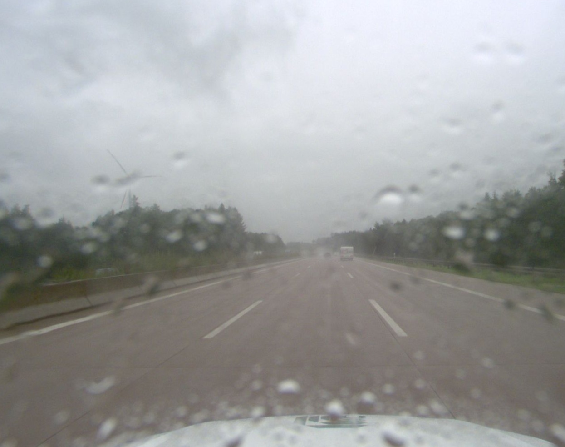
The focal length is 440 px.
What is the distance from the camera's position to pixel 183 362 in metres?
6.19

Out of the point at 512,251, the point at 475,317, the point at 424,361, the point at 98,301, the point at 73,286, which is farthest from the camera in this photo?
the point at 512,251

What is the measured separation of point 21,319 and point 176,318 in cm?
335

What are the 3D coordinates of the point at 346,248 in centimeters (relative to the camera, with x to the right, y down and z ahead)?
(1169, 441, 7666)

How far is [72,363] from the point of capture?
252 inches

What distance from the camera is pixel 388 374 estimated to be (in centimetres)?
525

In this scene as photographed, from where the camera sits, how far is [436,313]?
33.4 ft

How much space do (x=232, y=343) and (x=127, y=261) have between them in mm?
14333

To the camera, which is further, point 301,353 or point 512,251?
point 512,251

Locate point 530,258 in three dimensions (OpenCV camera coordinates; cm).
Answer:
(3407, 477, 5707)

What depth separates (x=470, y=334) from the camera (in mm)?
7477

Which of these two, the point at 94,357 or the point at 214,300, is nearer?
the point at 94,357

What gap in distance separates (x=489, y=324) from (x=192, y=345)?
5825mm

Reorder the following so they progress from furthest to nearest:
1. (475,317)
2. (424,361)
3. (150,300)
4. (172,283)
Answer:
(172,283)
(150,300)
(475,317)
(424,361)

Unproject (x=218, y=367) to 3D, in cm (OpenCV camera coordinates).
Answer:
(-83, 193, 597)

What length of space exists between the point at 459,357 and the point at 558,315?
5113mm

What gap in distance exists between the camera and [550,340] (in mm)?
6924

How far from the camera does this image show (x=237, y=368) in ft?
19.0

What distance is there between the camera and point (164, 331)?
342 inches

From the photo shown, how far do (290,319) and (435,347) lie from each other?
401 centimetres

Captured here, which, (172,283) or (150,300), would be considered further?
(172,283)

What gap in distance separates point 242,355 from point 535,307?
27.4 feet

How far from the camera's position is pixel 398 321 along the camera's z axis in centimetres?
916
